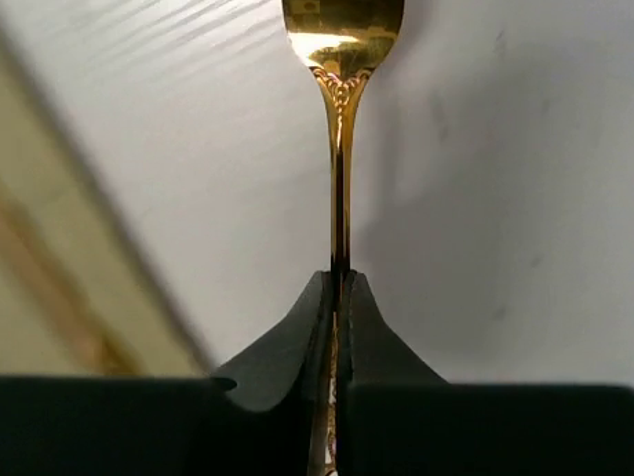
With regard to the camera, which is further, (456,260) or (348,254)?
(456,260)

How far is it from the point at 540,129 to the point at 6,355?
0.671 feet

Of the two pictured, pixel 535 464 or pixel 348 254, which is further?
pixel 348 254

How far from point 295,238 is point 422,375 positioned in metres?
0.097

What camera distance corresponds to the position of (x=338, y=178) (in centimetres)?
13.2

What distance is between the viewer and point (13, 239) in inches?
7.38

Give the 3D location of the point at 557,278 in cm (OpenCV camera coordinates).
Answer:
(7.7, 1.3, 16.6)

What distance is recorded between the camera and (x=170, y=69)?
154 mm

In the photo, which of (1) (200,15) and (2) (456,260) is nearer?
(1) (200,15)

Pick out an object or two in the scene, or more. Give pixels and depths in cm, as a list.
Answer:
- gold fork (339, 39): 12.0 cm

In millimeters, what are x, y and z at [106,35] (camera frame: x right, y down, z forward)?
(-58, -56, 152)

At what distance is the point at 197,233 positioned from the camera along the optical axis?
0.582 ft

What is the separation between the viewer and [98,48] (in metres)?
0.154

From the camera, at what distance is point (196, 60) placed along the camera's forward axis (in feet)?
0.497

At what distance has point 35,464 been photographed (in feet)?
0.107

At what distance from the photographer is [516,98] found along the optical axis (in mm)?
143

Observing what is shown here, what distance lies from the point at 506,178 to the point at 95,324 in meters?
0.149

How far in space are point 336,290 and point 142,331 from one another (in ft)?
0.310
